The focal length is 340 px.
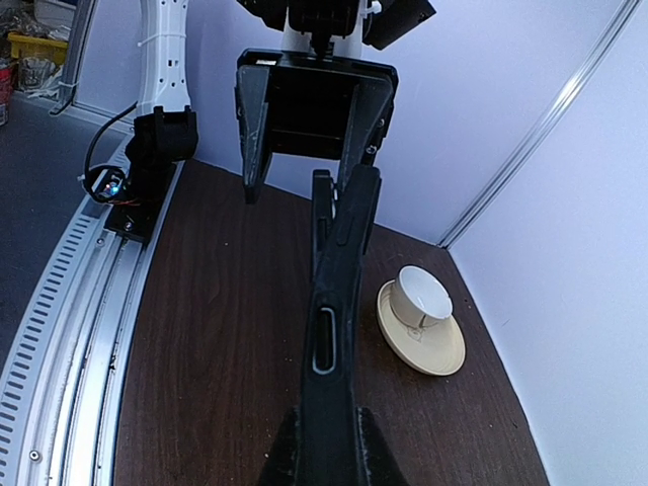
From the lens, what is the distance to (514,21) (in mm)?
552

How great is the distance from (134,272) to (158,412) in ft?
0.590

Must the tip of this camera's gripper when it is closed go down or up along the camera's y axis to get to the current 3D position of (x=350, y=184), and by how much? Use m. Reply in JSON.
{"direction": "up", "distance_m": 0.076}

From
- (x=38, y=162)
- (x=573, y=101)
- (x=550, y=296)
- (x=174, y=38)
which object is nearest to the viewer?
(x=174, y=38)

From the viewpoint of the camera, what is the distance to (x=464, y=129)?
0.727 meters

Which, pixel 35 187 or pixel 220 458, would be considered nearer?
pixel 220 458

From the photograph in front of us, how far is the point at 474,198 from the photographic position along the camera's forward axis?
0.880m

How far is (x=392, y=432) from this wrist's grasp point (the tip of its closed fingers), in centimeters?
38.3

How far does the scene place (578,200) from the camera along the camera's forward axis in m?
0.626

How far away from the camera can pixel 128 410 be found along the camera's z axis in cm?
26.8

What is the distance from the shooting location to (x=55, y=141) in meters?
0.440

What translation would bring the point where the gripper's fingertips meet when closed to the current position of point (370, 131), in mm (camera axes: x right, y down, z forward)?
(20, -111, 78)

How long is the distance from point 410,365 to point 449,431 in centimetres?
12.6

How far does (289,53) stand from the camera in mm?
191

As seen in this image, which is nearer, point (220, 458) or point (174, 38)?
point (220, 458)

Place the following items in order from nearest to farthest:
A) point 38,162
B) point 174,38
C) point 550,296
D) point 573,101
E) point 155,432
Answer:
point 155,432 < point 174,38 < point 38,162 < point 550,296 < point 573,101

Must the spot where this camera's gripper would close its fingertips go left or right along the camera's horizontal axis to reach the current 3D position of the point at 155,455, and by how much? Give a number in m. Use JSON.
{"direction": "left", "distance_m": 0.165}

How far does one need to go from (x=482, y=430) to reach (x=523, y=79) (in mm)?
744

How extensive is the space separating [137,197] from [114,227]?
0.066 m

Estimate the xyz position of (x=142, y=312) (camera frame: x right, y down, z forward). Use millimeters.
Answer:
(-217, 83, 354)

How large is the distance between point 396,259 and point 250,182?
0.602 meters

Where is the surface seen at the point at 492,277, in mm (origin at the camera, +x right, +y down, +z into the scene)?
(407, 93, 787)

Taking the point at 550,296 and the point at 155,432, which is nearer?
the point at 155,432

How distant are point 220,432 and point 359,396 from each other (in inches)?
7.75

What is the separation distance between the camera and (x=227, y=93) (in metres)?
0.597

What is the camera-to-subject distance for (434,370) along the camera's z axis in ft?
1.687

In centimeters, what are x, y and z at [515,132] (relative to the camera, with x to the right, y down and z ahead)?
(47.3, -27.4, 75.3)
